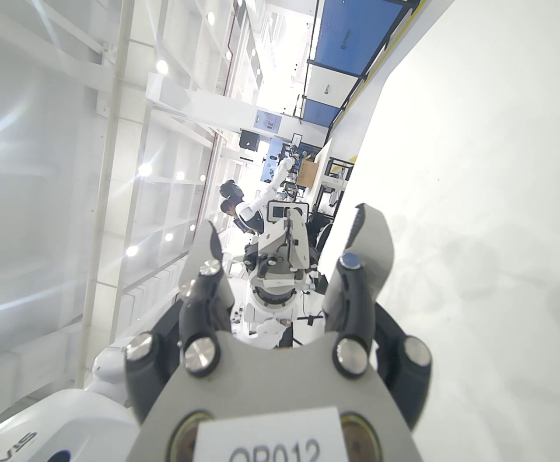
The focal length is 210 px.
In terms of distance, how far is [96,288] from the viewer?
352.3 cm

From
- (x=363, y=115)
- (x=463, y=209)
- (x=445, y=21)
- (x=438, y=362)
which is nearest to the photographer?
(x=438, y=362)

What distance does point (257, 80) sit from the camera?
525.7 cm

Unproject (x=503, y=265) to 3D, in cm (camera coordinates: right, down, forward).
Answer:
(16.9, 3.4, 15.2)

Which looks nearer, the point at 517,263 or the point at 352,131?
the point at 517,263

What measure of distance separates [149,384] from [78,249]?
4699 millimetres

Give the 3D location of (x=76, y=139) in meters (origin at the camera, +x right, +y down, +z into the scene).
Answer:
(-3.157, -1.246, 2.945)

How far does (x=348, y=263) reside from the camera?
8.7 centimetres

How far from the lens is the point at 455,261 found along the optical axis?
7.54 inches

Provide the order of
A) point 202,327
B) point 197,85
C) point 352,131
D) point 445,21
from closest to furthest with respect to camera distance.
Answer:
1. point 202,327
2. point 445,21
3. point 352,131
4. point 197,85

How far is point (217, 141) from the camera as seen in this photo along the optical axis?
5.502 metres

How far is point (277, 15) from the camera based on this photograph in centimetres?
462.6

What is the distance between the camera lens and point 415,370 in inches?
2.69

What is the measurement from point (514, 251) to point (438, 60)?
33.9 cm

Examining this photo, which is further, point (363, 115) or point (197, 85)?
point (197, 85)

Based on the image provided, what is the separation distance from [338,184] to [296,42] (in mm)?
4861

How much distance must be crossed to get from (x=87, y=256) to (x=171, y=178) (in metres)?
2.132

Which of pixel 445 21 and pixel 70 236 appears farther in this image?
pixel 70 236

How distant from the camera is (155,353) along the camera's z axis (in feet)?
0.219

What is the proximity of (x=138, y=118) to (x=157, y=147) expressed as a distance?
0.790 m

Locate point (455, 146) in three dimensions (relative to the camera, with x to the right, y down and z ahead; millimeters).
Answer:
(203, -88, 234)

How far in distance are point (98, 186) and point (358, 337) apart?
181.79 inches

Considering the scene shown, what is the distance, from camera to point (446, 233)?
0.210 m
